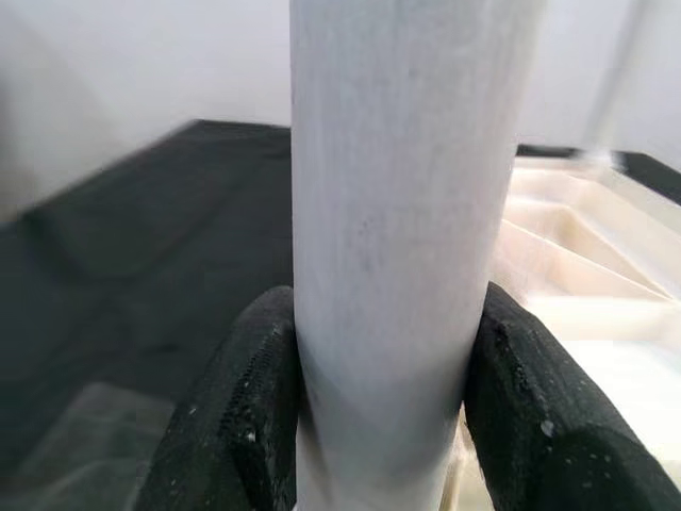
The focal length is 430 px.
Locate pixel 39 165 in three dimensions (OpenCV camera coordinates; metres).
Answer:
(-0.611, -0.172, 0.868)

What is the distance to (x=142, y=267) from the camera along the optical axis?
333 mm

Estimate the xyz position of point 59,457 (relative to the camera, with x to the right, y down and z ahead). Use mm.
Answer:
(-135, 99, 204)

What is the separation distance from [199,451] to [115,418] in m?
0.20

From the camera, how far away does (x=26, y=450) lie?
206 mm

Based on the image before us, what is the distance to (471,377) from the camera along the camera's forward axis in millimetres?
78

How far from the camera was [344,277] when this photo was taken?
6.3 cm

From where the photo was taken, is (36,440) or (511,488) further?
(36,440)

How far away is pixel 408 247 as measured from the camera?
0.06m

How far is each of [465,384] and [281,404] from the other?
35 millimetres

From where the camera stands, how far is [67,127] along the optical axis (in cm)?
84.8

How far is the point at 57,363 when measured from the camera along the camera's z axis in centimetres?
24.8

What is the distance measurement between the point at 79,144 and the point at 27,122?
10.6 cm

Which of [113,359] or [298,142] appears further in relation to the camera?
[113,359]

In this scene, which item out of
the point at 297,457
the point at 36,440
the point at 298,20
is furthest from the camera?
the point at 36,440

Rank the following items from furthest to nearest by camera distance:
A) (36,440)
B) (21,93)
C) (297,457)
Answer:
(21,93) → (36,440) → (297,457)

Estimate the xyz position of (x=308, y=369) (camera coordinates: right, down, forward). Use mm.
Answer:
(-6, 21, 76)

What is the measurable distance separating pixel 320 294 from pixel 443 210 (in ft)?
0.07

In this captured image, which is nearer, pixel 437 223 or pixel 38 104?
pixel 437 223

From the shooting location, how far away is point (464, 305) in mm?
67

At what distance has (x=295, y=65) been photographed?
0.204 ft

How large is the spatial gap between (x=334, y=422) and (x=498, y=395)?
0.094 feet

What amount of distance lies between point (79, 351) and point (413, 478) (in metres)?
0.24
